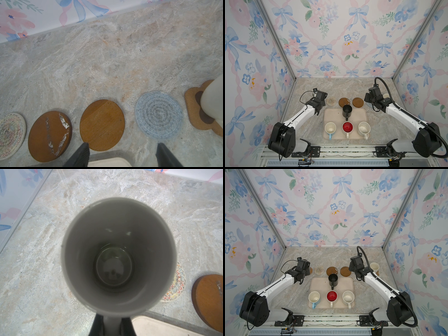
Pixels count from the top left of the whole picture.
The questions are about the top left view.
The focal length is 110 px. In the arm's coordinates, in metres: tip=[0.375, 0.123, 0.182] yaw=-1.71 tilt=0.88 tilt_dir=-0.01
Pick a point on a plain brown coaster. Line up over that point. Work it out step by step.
Plain brown coaster: pixel (102, 125)
Where the gripper would land: (132, 140)
Error right in the image ≈ -0.069 m
Error up in the image ≈ 0.032 m
Image right, in the arm's axes = (cos(yaw), sin(yaw)) = (cos(-1.71), sin(-1.71)) = (-0.139, -0.990)
Image up, in the arm's axes = (-sin(yaw), cos(yaw)) = (0.990, -0.139)
Move = error right · image right + error up · image up = -0.069 · (-0.139, -0.990) + 0.032 · (0.990, -0.139) = (0.041, 0.064) m
Target = tip + move = (0.375, 0.123) + (0.041, 0.064) = (0.416, 0.187) m
Length of the move = √(0.041² + 0.064²) = 0.076 m
Already lined up (within 0.02 m)? 0.076 ≥ 0.02, so no
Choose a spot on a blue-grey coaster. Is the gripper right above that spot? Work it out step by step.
Blue-grey coaster: pixel (159, 114)
Where the gripper would land: (132, 140)
Error right in the image ≈ 0.064 m
Error up in the image ≈ 0.050 m
Image right, in the arm's axes = (cos(yaw), sin(yaw)) = (cos(-1.71), sin(-1.71)) = (-0.139, -0.990)
Image up, in the arm's axes = (-sin(yaw), cos(yaw)) = (0.990, -0.139)
Move = error right · image right + error up · image up = 0.064 · (-0.139, -0.990) + 0.050 · (0.990, -0.139) = (0.041, -0.070) m
Target = tip + move = (0.375, 0.123) + (0.041, -0.070) = (0.416, 0.053) m
Length of the move = √(0.041² + (-0.070)²) = 0.081 m
Lined up (within 0.02 m)? 0.081 ≥ 0.02, so no
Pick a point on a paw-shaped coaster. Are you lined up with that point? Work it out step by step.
Paw-shaped coaster: pixel (194, 107)
Where the gripper would land: (132, 140)
Error right in the image ≈ 0.143 m
Error up in the image ≈ 0.063 m
Image right, in the arm's axes = (cos(yaw), sin(yaw)) = (cos(-1.71), sin(-1.71)) = (-0.139, -0.990)
Image up, in the arm's axes = (-sin(yaw), cos(yaw)) = (0.990, -0.139)
Move = error right · image right + error up · image up = 0.143 · (-0.139, -0.990) + 0.063 · (0.990, -0.139) = (0.042, -0.150) m
Target = tip + move = (0.375, 0.123) + (0.042, -0.150) = (0.417, -0.027) m
Length of the move = √(0.042² + (-0.150)²) = 0.156 m
Lined up (within 0.02 m)? 0.156 ≥ 0.02, so no
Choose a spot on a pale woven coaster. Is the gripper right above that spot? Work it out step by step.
Pale woven coaster: pixel (7, 135)
Where the gripper would land: (132, 140)
Error right in the image ≈ -0.327 m
Error up in the image ≈ 0.012 m
Image right, in the arm's axes = (cos(yaw), sin(yaw)) = (cos(-1.71), sin(-1.71)) = (-0.139, -0.990)
Image up, in the arm's axes = (-sin(yaw), cos(yaw)) = (0.990, -0.139)
Move = error right · image right + error up · image up = -0.327 · (-0.139, -0.990) + 0.012 · (0.990, -0.139) = (0.057, 0.322) m
Target = tip + move = (0.375, 0.123) + (0.057, 0.322) = (0.432, 0.445) m
Length of the move = √(0.057² + 0.322²) = 0.327 m
Lined up (within 0.02 m)? 0.327 ≥ 0.02, so no
